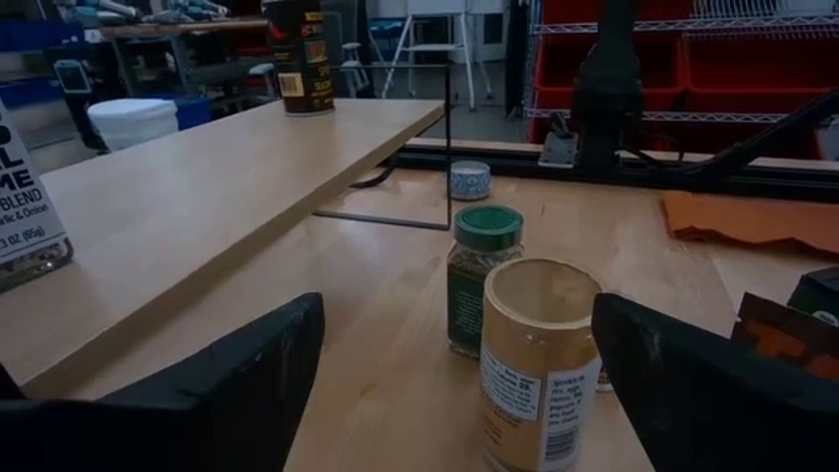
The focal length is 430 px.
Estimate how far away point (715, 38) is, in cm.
168.7
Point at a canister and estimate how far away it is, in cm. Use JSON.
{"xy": [540, 361], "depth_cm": 18.7}
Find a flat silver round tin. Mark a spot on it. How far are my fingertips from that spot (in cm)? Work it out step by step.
Where the fingertips would meet: at (461, 315), depth ~ 11.0 cm
Flat silver round tin: at (468, 177), depth ~ 57.7 cm
Ahead = object depth - fingertip depth = 57.7 - 11.0 = 46.7 cm
Right of the fingertips ~ 5.3 cm
Down from the fingertips ~ -10.6 cm
Total distance = sqrt(ahead**2 + right**2 + down**2) = sqrt(46.7**2 + 5.3**2 + (-10.6)**2) = 48.2 cm
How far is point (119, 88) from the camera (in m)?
3.23
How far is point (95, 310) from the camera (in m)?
0.14
